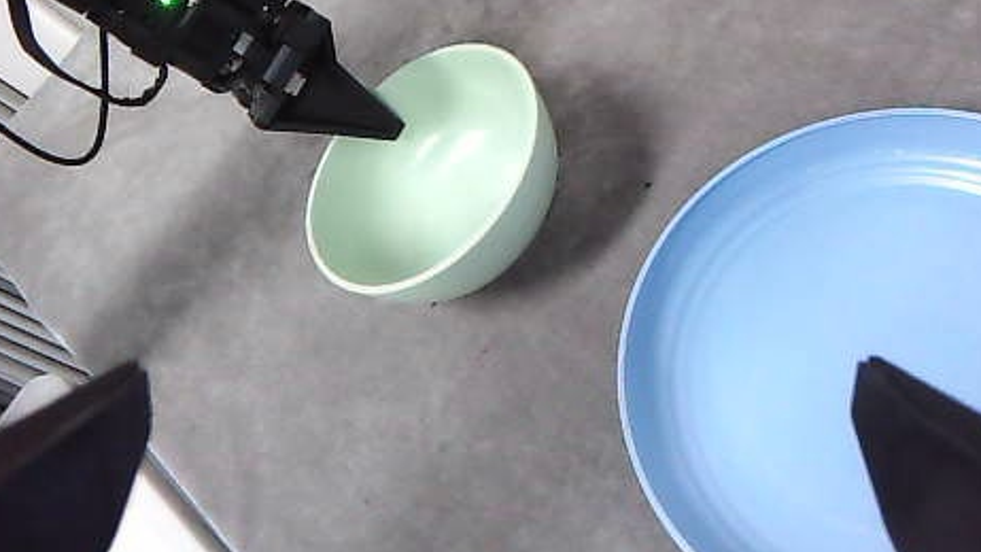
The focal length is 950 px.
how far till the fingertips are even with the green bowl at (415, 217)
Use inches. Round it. Around 14 inches to go.
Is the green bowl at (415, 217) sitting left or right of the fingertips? Left for the green bowl at (415, 217).
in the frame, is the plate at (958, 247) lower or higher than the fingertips The plate at (958, 247) is higher in the frame.
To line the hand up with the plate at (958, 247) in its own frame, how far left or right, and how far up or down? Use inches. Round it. Go 7 inches right and 4 inches down.
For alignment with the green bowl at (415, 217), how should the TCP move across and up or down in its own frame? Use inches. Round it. Shift 2 inches left and 5 inches down.
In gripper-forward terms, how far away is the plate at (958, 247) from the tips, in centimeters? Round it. 23 centimeters from the fingertips.
